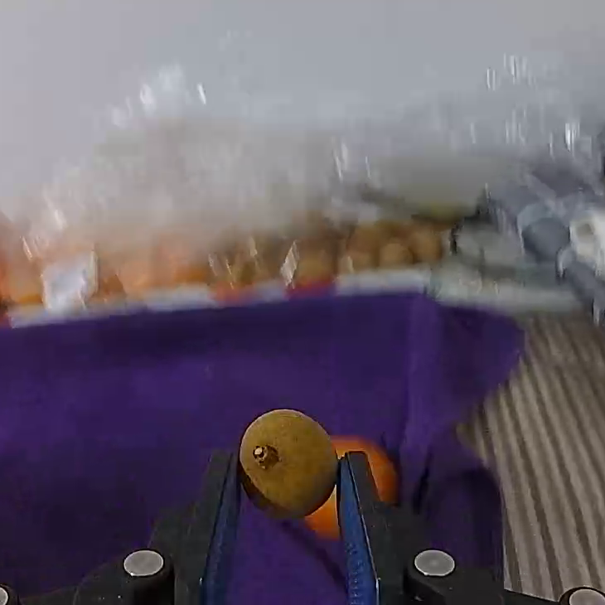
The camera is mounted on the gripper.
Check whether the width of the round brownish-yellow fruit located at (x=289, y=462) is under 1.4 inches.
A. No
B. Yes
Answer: B
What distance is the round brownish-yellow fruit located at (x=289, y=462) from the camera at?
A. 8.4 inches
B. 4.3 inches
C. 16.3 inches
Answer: B
